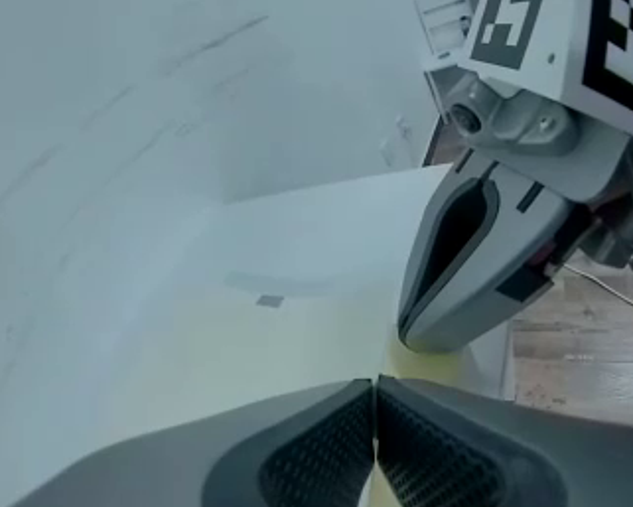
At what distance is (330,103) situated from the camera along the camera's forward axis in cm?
96.7

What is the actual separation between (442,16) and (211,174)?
2.027 metres

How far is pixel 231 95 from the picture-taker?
2.239 feet

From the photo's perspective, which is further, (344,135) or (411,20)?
(411,20)

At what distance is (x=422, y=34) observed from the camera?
1.694 m

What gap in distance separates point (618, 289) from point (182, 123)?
1.323 m

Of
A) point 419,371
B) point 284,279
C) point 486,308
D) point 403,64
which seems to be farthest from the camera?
point 403,64

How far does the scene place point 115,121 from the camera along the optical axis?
1.634ft

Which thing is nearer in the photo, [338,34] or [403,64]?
[338,34]

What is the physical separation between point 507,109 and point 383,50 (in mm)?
1509

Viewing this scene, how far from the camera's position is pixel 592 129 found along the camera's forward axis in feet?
0.218

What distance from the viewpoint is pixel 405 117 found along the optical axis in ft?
4.624

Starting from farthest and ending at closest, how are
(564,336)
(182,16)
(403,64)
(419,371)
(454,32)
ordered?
(454,32)
(403,64)
(564,336)
(182,16)
(419,371)

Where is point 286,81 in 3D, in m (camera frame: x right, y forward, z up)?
(-0.101, 0.812, 0.507)

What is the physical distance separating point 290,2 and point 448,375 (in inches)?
43.89

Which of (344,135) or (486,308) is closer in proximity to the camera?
(486,308)

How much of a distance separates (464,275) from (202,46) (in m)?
0.780

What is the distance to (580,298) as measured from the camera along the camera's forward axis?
736 millimetres

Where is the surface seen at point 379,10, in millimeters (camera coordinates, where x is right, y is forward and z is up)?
(283, 1232, 1250)

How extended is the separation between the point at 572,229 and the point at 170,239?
643 millimetres

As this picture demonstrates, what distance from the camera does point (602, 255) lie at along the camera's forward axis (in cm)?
10.4

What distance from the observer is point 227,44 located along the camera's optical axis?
0.660 m

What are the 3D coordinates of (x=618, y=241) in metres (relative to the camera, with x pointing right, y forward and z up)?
(0.135, 0.094, 0.003)
